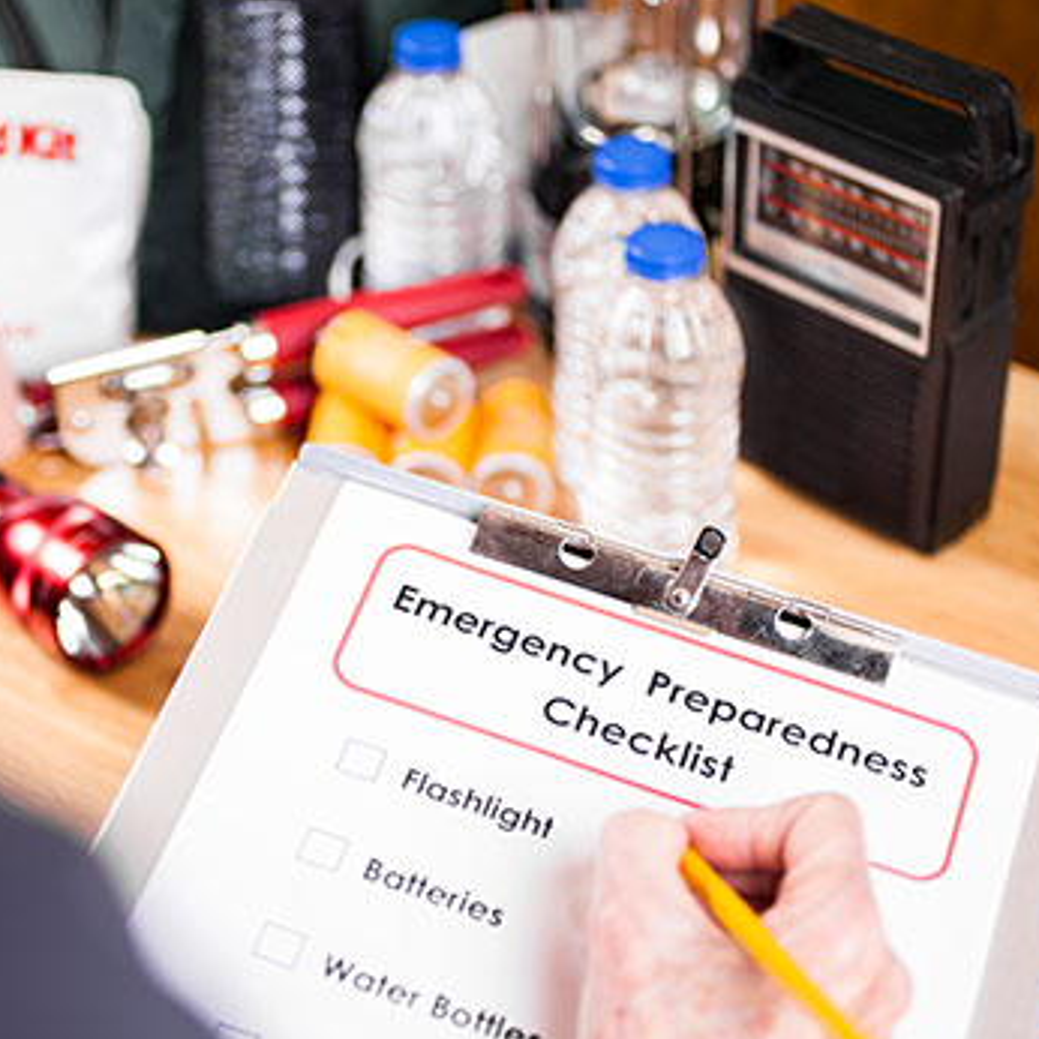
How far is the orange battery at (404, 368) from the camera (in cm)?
102.8
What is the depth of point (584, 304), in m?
1.020
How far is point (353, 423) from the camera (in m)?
1.041
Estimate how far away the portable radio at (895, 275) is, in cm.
93.2
